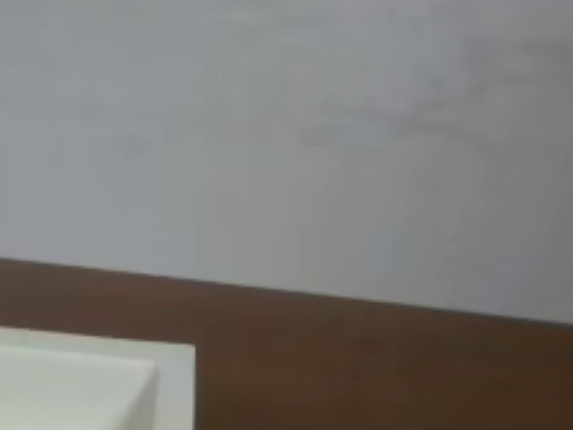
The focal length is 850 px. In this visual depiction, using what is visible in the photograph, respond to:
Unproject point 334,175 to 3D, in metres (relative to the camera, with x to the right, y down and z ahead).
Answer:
(0.031, -0.027, 0.621)

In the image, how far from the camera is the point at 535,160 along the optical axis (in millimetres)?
625

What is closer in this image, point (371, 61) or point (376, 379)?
point (376, 379)

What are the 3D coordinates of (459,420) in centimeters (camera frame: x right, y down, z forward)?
(9.7, 11.9, 51.1)

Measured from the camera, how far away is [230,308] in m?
0.602

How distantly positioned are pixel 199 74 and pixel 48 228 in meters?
0.161

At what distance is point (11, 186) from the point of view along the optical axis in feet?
1.999

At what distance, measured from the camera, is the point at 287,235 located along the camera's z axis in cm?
63.5

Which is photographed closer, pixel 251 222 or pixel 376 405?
pixel 376 405

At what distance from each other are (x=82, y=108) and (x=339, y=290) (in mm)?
233

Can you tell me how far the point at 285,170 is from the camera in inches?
24.33

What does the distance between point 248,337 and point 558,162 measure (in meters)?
0.242

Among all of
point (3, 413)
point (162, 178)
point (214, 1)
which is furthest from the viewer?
point (162, 178)

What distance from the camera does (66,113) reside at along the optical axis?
595 mm

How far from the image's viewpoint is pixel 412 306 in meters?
0.654

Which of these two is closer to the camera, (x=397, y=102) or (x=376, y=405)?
(x=376, y=405)

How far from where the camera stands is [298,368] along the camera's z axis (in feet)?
1.771

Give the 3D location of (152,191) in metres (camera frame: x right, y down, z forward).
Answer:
(-0.099, -0.017, 0.617)

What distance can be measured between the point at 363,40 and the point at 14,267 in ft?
0.966

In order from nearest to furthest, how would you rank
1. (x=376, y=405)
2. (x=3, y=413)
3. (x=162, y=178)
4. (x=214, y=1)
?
(x=3, y=413), (x=376, y=405), (x=214, y=1), (x=162, y=178)

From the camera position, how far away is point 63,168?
607 mm

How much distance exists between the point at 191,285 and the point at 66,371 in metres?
0.228

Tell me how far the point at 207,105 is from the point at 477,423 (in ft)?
0.889
